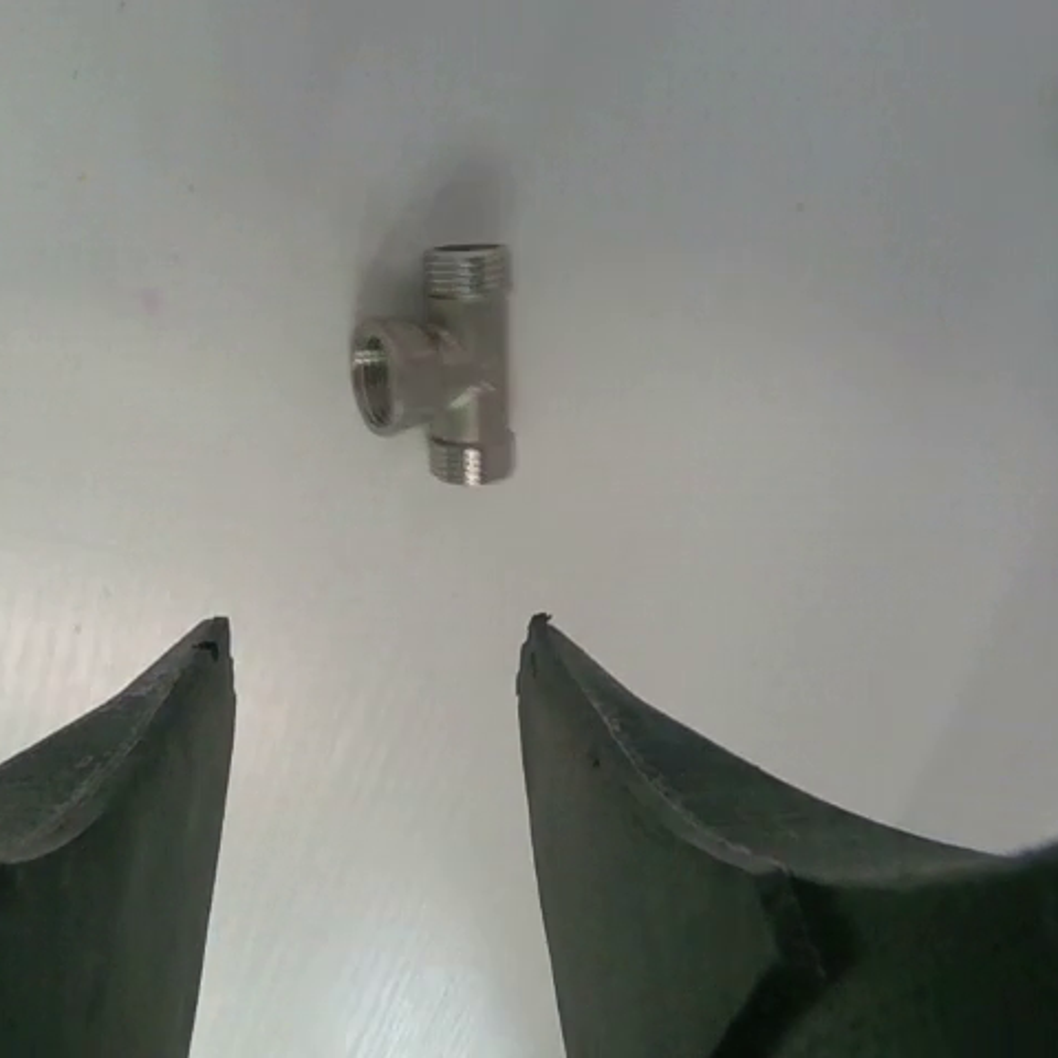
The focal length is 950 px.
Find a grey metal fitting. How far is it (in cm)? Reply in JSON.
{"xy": [430, 369], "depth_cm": 20.6}
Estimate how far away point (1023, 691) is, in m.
0.327
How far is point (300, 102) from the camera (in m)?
0.197
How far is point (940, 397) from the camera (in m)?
0.272
